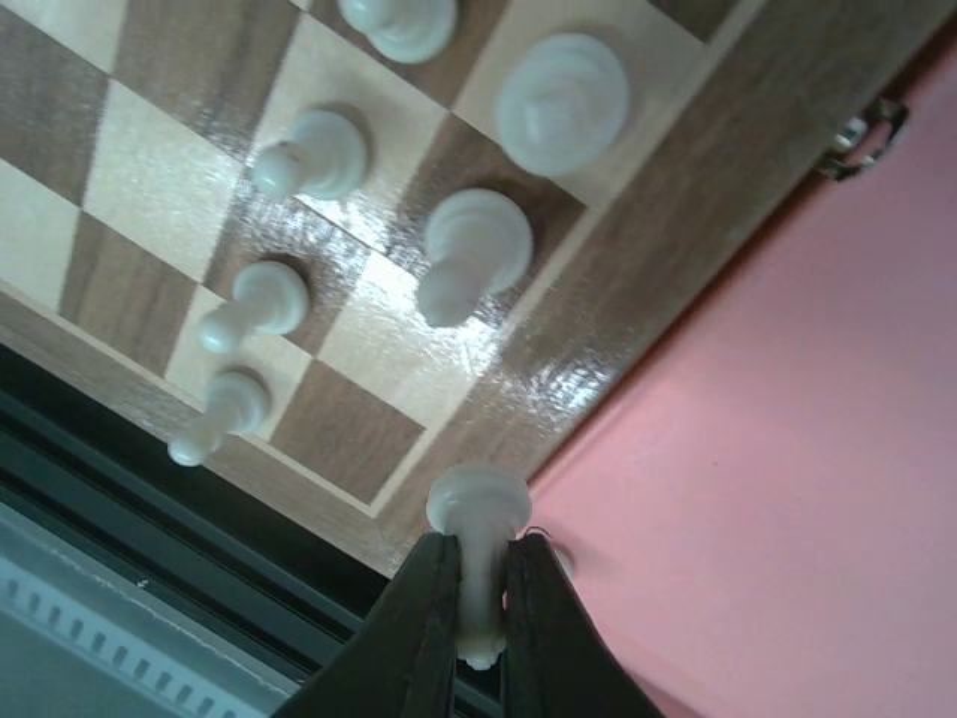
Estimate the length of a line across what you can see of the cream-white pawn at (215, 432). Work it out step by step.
True size ~ 2.4 cm
Opposite edges: (194, 465), (252, 378)
Size in pixels = sqrt((252 - 194)**2 + (465 - 378)**2) = 105 px
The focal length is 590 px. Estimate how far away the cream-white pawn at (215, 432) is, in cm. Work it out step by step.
Depth = focal length * true size / size in pixels = 590 * 2.4 / 105 = 13.5 cm
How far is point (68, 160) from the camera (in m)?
0.12
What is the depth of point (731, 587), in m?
0.17
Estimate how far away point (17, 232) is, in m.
0.13
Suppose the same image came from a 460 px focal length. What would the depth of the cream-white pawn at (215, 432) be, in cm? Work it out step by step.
Depth = focal length * true size / size in pixels = 460 * 2.4 / 105 = 10.5 cm
